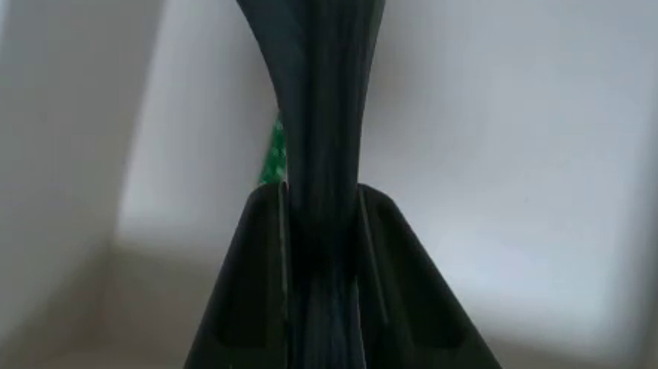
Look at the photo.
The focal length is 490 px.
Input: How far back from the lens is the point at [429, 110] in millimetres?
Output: 310 mm
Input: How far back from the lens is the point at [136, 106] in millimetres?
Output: 298 mm
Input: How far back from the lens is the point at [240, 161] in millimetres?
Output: 306 mm
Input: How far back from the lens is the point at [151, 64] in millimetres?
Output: 303 mm
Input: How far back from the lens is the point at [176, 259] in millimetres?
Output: 307 mm
